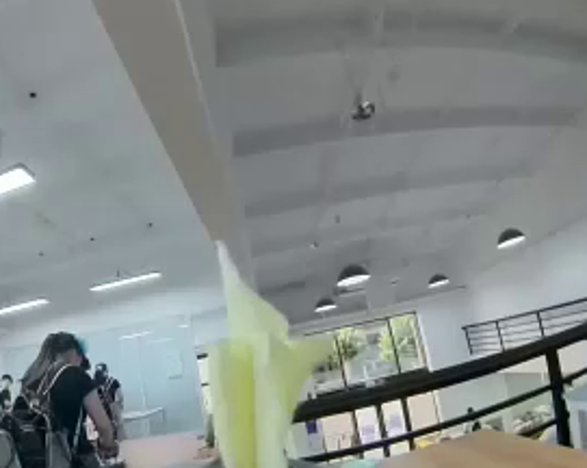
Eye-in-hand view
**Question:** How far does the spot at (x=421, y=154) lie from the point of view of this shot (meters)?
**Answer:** 4.34 m

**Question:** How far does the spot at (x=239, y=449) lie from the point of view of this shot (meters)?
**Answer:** 0.08 m

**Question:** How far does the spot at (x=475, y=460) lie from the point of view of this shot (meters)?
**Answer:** 0.80 m

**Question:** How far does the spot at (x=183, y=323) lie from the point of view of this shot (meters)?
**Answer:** 5.06 m

